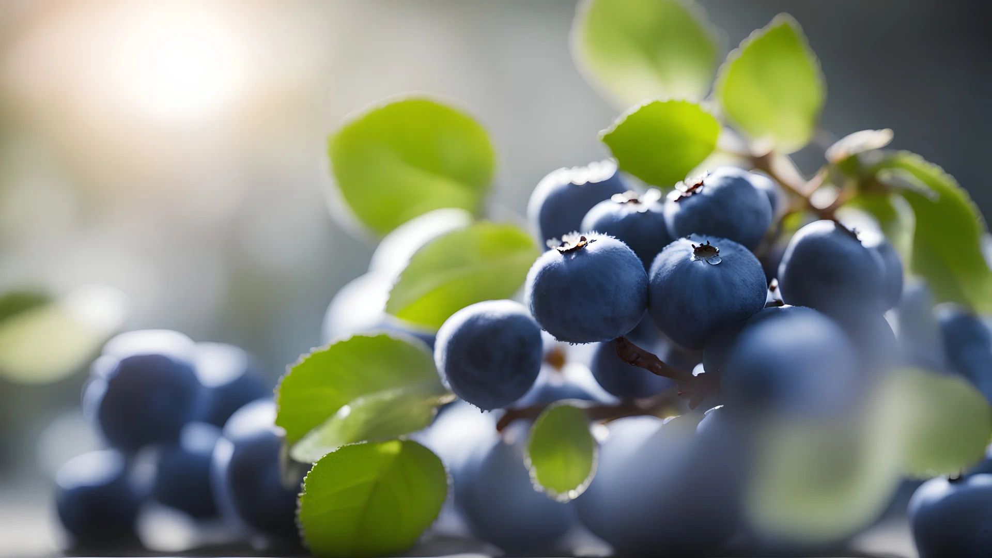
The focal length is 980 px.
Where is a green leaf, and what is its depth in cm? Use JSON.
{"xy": [409, 161], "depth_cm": 12.4}
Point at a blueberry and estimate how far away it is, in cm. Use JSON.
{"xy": [661, 490], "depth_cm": 9.8}
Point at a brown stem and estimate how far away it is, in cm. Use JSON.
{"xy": [597, 409], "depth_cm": 10.4}
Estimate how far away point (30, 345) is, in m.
0.154
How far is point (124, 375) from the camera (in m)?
0.130
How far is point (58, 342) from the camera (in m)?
0.157
